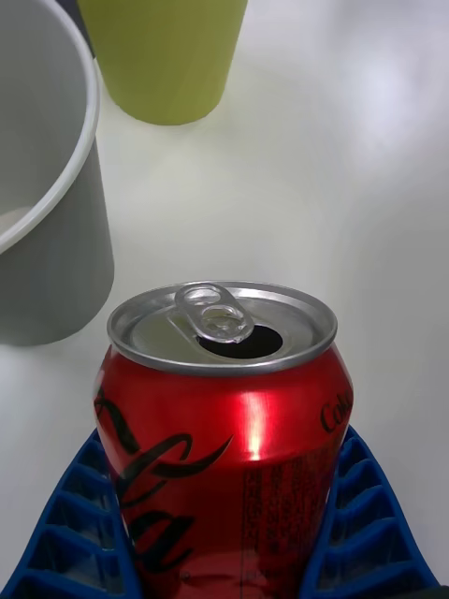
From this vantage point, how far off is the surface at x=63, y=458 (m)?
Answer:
0.337 meters
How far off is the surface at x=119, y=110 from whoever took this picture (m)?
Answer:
0.462 meters
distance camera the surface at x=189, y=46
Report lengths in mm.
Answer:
359 millimeters
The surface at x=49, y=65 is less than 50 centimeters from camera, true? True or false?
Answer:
true
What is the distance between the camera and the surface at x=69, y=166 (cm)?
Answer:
16.9 centimeters
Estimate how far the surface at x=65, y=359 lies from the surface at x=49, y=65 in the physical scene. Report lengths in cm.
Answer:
25.1 centimeters
